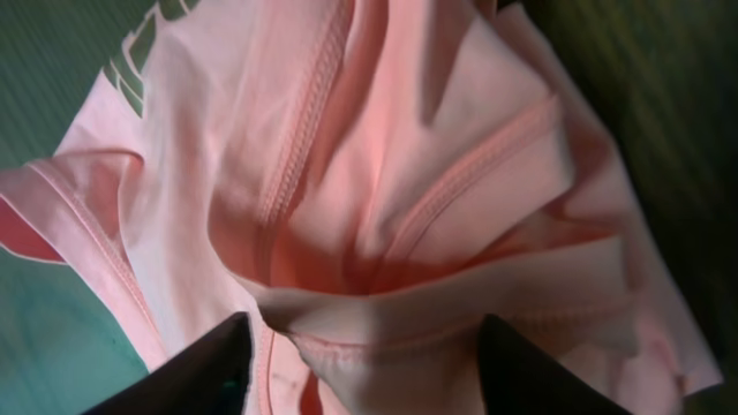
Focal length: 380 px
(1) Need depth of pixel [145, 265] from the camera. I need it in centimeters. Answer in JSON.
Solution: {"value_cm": 14.7}
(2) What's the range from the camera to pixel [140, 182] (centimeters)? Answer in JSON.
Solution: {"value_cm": 16.3}
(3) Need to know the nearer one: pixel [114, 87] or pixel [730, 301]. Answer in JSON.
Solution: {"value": "pixel [730, 301]"}
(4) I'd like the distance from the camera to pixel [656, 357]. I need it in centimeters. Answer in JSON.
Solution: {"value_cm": 12.6}
